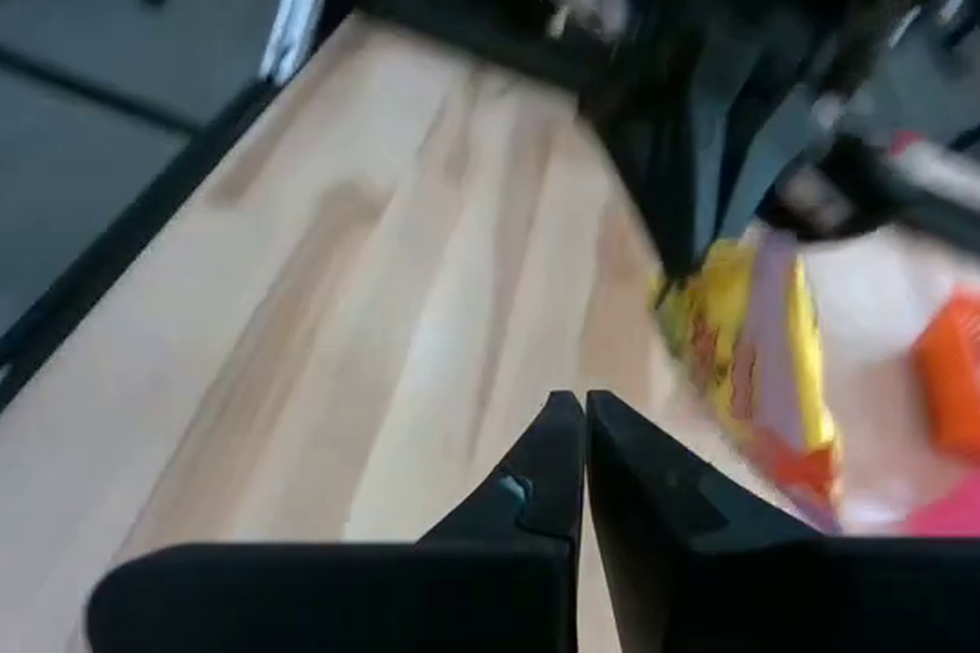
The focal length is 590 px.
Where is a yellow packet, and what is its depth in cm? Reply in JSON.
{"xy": [737, 316], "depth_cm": 14.8}
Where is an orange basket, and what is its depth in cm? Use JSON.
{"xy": [975, 327], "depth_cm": 40.6}
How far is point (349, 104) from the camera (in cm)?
39.9
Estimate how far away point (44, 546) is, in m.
0.207
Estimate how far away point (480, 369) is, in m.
0.308
